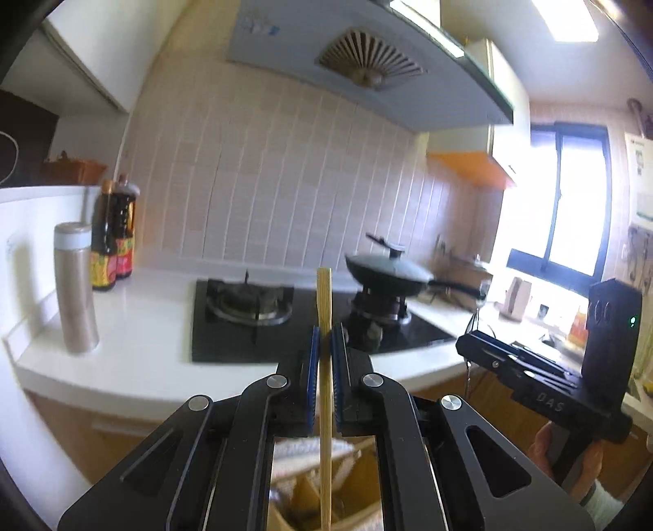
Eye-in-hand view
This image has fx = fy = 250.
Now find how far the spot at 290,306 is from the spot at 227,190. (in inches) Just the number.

17.3

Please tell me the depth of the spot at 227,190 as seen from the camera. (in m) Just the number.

0.756

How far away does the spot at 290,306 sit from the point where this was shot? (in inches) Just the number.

26.1

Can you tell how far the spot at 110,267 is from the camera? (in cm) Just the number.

44.8

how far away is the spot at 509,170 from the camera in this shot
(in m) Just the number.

0.865

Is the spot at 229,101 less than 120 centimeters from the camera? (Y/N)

Y

